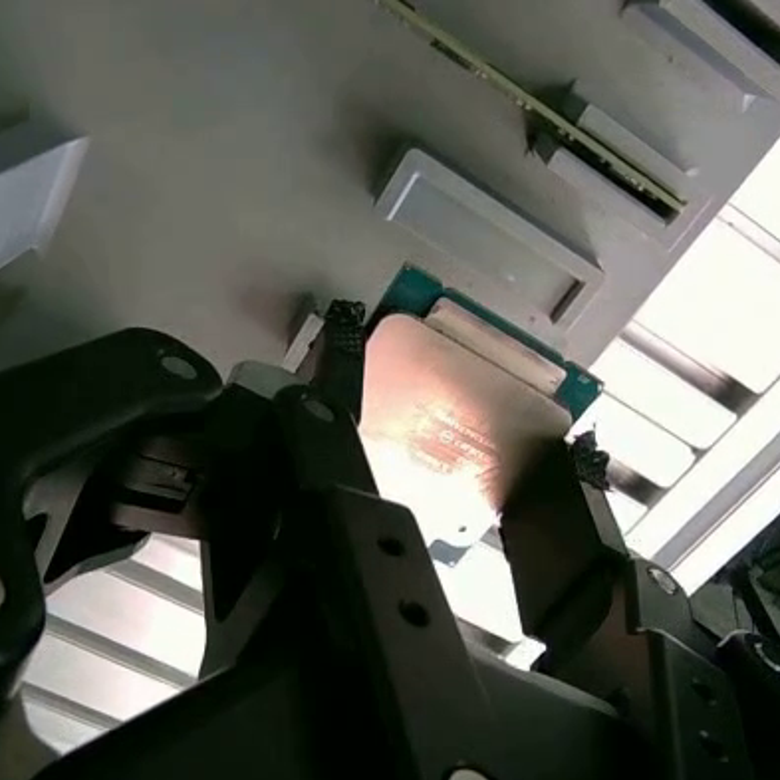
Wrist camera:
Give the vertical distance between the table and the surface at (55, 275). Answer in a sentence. Measured up from the table, the surface at (55, 275) is at 0.0 centimetres.
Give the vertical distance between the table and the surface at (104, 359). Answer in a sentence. The surface at (104, 359) is 11.2 centimetres above the table.
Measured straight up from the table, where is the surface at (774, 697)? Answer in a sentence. The surface at (774, 697) is 13.6 centimetres above the table.
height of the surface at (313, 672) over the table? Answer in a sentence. The surface at (313, 672) is 15.1 centimetres above the table.
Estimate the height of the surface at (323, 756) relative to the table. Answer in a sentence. The surface at (323, 756) is 16.0 centimetres above the table.
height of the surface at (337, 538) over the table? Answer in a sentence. Measured up from the table, the surface at (337, 538) is at 13.8 centimetres.
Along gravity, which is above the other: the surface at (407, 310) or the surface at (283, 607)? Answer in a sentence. Of the surface at (407, 310) and the surface at (283, 607), the surface at (283, 607) is higher.
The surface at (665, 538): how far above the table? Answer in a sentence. Relative to the table, the height of the surface at (665, 538) is 0.0 centimetres.
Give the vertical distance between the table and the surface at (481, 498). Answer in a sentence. Relative to the table, the height of the surface at (481, 498) is 7.7 centimetres.
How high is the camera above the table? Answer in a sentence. The lens's height over the table is 20.4 centimetres.
